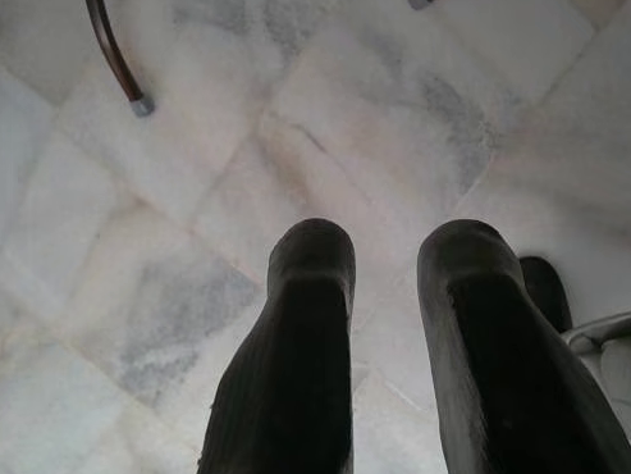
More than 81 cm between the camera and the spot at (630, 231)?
No.
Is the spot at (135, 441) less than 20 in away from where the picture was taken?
No.
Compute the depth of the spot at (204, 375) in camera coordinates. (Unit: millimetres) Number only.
672
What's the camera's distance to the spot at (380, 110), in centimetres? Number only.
59.9
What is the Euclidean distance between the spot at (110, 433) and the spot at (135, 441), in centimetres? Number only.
3.7
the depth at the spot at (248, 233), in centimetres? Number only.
64.8
